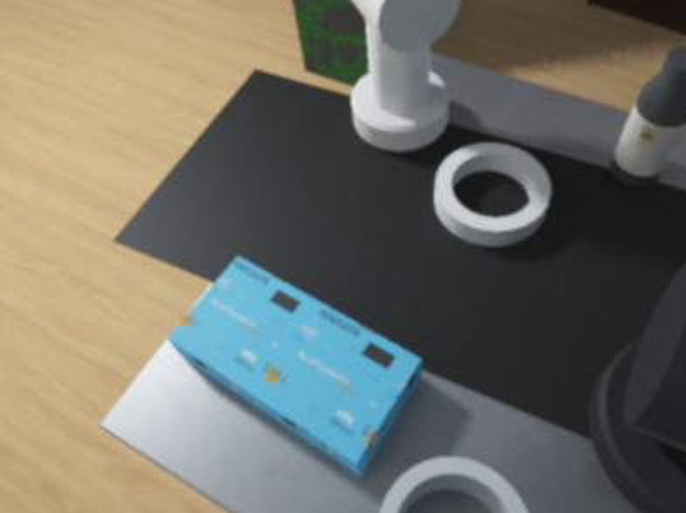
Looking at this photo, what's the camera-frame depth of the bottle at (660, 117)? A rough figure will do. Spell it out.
Nineteen inches

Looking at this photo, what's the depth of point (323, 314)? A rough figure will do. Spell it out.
Eighteen inches

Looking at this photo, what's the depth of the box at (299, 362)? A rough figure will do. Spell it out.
Eighteen inches

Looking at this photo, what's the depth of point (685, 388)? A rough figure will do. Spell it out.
Twelve inches

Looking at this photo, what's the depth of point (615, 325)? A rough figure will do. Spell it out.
Nineteen inches

